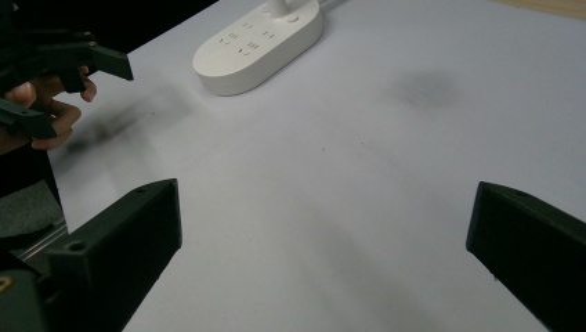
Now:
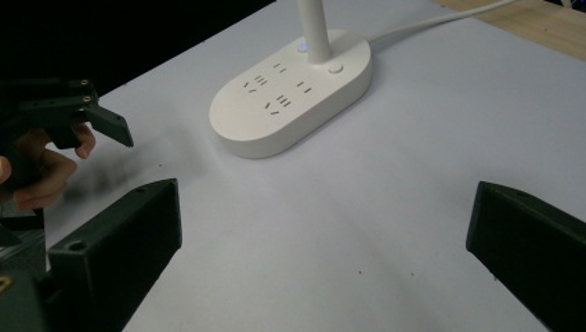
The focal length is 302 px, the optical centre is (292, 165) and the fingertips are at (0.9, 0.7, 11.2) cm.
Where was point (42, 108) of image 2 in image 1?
[55, 49]
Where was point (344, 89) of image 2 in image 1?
[301, 32]
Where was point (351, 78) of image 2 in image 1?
[306, 23]
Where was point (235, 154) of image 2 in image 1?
[216, 93]
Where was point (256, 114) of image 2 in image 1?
[231, 56]
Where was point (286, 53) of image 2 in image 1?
[253, 15]
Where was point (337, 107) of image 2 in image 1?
[297, 48]
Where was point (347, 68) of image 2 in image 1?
[302, 17]
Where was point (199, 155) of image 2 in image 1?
[186, 101]
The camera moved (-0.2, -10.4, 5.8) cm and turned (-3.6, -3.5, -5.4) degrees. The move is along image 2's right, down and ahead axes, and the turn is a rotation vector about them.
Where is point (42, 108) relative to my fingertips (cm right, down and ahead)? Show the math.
Same point in image 1: (55, 49)
Lens distortion: small
Corrected for the turn = (55, 49) rotated by (3.6, 3.5, 5.4) degrees = (90, 11)
Disparity in y = 11 - 108 = -97 px
Pixels from centre = 11 - 165 = -154 px
Depth = (focal length * move down - pixels from centre * move ahead) / disparity = (302 * (-10.4) - (-154) * 5.8) / (-97) = (-3140.8 - (-893.2)) / (-97) = -2247.6 / (-97) = 23.2 cm
Right of the camera ~ -19.5 cm
Down from the camera ~ -4.4 cm
From the fingertips = (right, down, depth) - fingertips = (-19.5, -4.4, 23.2) - (0.9, 0.7, 11.2) = (-20.4, -5.1, 12.0) cm
Is that point where the fingertips would close? no
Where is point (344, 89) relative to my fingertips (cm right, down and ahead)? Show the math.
Same point in image 1: (301, 32)
Lens distortion: small
Corrected for the turn = (301, 32) rotated by (3.6, 3.5, 5.4) degrees = (334, 10)
Disparity in y = 10 - 89 = -79 px
Pixels from centre = 10 - 165 = -155 px
Depth = (focal length * move down - pixels from centre * move ahead) / disparity = (302 * (-10.4) - (-155) * 5.8) / (-79) = (-3140.8 - (-899)) / (-79) = -2241.8 / (-79) = 28.4 cm
Right of the camera = (x - centre x) * depth / focal length = (344 - 292) * 28.4 / 302 = 4.9 cm
Down from the camera = (y - centre y) * depth / focal length = (89 - 165) * 28.4 / 302 = -7.1 cm
From the fingertips = (right, down, depth) - fingertips = (4.9, -7.1, 28.4) - (0.9, 0.7, 11.2) = (4.0, -7.8, 17.2) cm
Is that point where the fingertips would close? no
